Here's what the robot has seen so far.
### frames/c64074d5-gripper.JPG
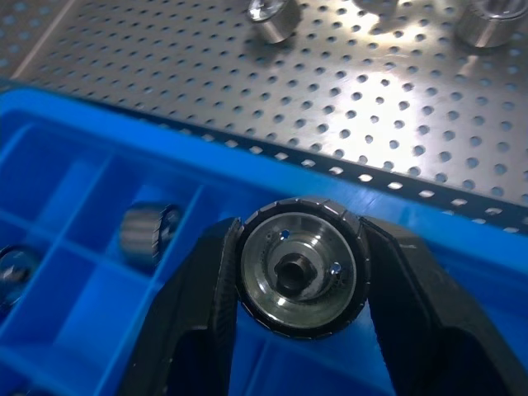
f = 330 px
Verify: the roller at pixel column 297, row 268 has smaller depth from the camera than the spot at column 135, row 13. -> Yes
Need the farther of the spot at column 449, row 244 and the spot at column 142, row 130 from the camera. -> The spot at column 142, row 130
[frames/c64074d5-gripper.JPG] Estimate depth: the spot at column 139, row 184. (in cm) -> 18.5 centimeters
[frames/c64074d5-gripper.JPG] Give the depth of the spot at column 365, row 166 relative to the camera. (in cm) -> 19.5 centimeters
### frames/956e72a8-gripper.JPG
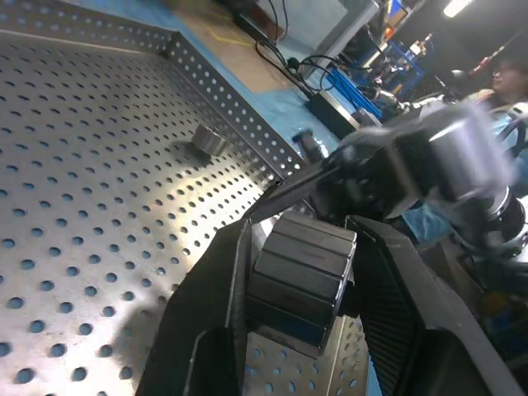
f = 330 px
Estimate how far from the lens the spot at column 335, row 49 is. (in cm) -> 87.8 centimeters
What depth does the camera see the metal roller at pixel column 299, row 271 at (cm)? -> 8.0 centimeters
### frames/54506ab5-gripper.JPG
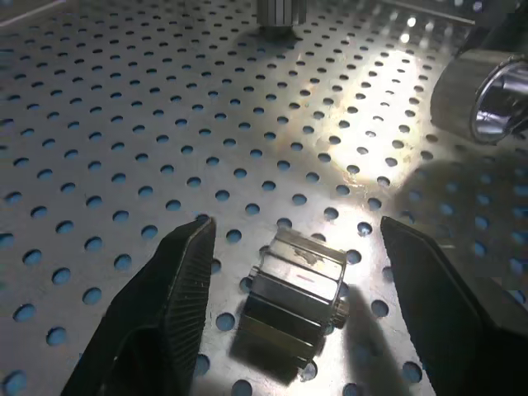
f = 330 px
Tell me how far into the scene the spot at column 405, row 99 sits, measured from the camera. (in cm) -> 19.5 centimeters
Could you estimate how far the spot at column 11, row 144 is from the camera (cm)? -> 15.3 centimeters
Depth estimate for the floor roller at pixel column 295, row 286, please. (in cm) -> 9.2 centimeters
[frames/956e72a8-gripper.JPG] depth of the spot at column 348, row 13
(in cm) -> 84.9 centimeters
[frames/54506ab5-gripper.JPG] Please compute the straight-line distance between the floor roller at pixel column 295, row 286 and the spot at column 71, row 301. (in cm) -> 7.8 centimeters
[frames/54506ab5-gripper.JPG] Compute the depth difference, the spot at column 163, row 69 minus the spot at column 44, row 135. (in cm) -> 4.1 centimeters
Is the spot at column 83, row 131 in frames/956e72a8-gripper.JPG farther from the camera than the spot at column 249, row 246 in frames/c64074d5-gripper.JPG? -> Yes
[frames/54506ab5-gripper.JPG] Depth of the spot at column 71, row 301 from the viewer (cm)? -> 11.0 centimeters
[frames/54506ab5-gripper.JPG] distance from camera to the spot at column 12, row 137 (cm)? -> 15.6 centimeters
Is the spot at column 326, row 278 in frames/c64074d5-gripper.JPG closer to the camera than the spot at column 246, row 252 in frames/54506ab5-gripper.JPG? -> Yes
